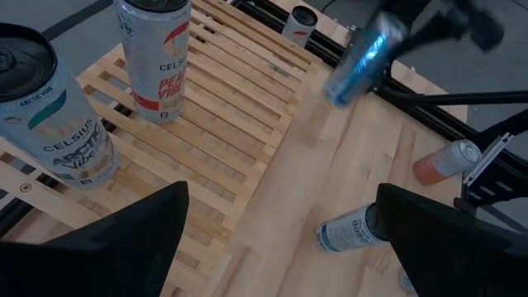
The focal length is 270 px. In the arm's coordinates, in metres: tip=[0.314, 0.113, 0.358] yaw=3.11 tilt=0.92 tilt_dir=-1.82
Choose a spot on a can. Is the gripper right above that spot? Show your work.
Can: pixel (362, 54)
Going straight down, the gripper lands at: (209, 280)
Gap right in the image ≈ 0.166 m
Gap up in the image ≈ 0.276 m
Image right, in the arm's axes = (cos(yaw), sin(yaw)) = (cos(3.11), sin(3.11)) = (-1.000, 0.032)
Image up, in the arm's axes = (-sin(yaw), cos(yaw)) = (-0.032, -1.000)
Move = gap right × image right + gap up × image up = 0.166 × (-1.000, 0.032) + 0.276 × (-0.032, -1.000) = (-0.175, -0.271) m
Target = tip + move = (0.314, 0.113) + (-0.175, -0.271) = (0.139, -0.158) m
Distance to move = √((-0.175)² + (-0.271)²) = 0.323 m
Lined up (within 0.02 m)? 0.323 ≥ 0.02, so no
